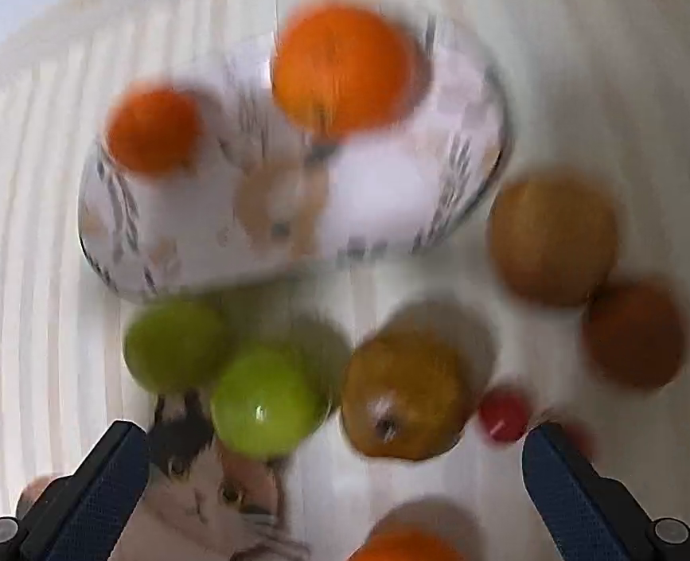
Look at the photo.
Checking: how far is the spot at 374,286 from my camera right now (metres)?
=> roughly 0.269 m
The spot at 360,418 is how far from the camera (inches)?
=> roughly 7.8 in
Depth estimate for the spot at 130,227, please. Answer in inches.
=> roughly 12.3 in
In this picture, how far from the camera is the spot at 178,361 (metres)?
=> roughly 0.251 m
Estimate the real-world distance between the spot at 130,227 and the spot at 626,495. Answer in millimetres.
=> roughly 319 mm
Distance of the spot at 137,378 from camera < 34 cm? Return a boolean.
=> true
